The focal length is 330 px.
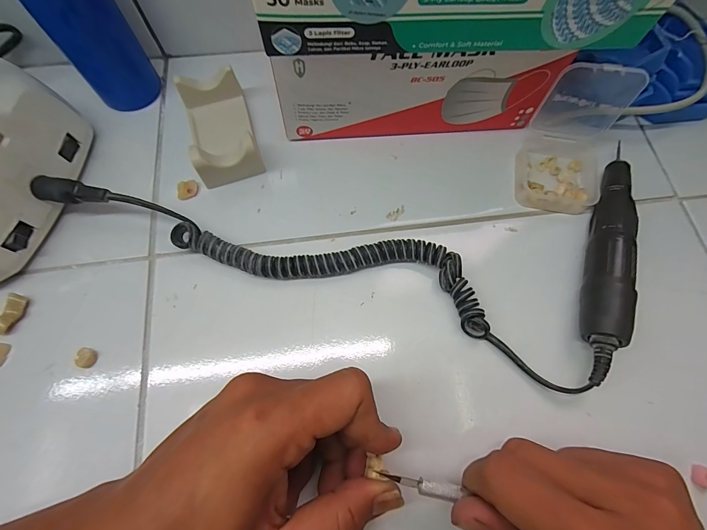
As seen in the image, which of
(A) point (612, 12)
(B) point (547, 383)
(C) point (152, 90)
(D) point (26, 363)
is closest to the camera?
(A) point (612, 12)

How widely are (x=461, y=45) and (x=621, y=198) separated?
0.539 ft

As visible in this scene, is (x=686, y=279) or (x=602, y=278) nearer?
(x=602, y=278)

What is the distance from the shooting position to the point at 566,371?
21.6 cm

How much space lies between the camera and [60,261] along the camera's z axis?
0.242 meters

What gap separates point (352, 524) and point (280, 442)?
2.21 inches

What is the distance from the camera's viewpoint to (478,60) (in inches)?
8.35

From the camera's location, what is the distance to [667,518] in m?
0.131

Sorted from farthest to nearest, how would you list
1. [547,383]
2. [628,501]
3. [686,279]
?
[686,279], [547,383], [628,501]

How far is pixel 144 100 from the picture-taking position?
276 mm

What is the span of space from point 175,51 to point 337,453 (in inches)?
13.91

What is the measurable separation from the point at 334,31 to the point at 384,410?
214mm

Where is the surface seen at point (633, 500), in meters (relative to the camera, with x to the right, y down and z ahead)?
(0.116, 0.097, 0.137)

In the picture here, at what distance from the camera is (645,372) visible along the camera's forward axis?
0.719 ft

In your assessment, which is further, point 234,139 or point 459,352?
point 234,139

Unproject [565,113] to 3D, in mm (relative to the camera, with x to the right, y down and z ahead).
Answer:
(177, -126, 277)

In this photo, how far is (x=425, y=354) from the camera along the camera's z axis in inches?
8.63

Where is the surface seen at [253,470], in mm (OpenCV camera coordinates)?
(-38, 79, 127)

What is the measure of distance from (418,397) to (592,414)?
11.0 centimetres

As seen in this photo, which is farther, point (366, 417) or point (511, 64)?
point (511, 64)

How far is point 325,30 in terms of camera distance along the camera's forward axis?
16.9 cm

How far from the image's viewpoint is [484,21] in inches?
6.71

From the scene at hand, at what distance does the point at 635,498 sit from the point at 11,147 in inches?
14.60
